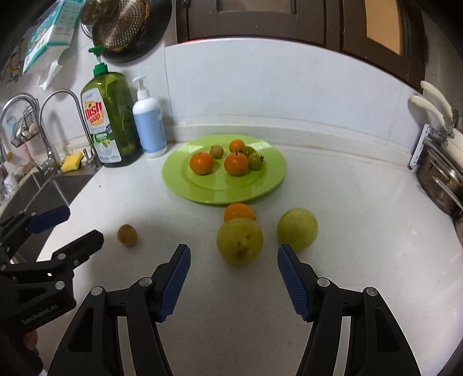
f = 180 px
Operator: For a two-finger grasp, how wide is the large yellow-green fruit seen at (240, 238)?
Robot: 4.7 cm
Operator: What's the distance to the smaller orange fruit seen at (237, 145) from the camera position?
Robot: 33.7 cm
Operator: Is the green plate nearer to the camera than the large yellow-green fruit seen at (240, 238), or the other way round?
Robot: the large yellow-green fruit
